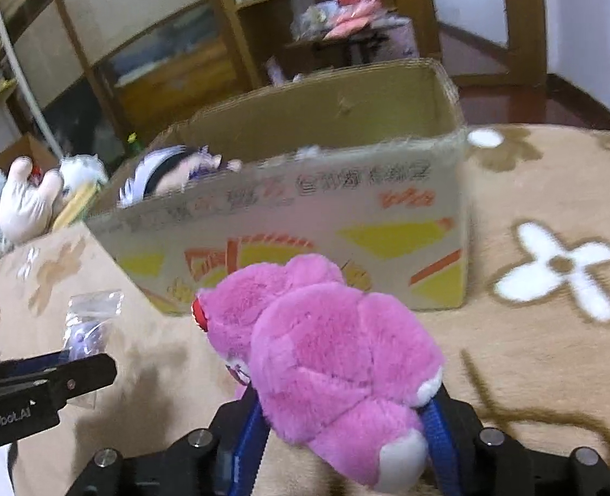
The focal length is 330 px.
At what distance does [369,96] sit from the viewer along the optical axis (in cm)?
24.3

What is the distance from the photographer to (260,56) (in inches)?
46.87

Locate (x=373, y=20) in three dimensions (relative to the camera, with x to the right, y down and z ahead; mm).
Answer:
(188, -729, 870)

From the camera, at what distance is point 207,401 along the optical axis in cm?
19.4

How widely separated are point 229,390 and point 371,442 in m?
0.137

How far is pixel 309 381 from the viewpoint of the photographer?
0.089m

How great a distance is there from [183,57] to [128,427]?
1.452 m

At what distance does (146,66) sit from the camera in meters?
1.237

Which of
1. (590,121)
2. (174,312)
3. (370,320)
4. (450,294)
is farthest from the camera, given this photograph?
(590,121)

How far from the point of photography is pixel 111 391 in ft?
0.741

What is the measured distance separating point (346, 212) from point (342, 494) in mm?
136

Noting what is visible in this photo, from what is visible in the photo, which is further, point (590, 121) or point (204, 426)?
point (590, 121)

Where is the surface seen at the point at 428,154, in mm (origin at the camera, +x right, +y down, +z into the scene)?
(47, -37, 121)

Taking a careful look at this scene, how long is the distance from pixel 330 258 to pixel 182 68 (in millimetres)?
1448

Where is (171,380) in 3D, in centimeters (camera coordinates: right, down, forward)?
(-9.9, 9.2, 21.5)

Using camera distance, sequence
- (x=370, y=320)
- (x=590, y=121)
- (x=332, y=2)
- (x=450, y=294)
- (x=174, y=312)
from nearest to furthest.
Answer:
1. (x=370, y=320)
2. (x=450, y=294)
3. (x=174, y=312)
4. (x=332, y=2)
5. (x=590, y=121)

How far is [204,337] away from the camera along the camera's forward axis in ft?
0.771

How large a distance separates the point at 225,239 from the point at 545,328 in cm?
19.0

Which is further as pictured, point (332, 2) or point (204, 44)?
point (204, 44)

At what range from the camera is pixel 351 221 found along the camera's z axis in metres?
0.154

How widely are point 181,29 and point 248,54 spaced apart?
0.366m

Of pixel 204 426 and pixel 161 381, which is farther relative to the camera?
pixel 161 381

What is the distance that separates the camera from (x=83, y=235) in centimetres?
49.4
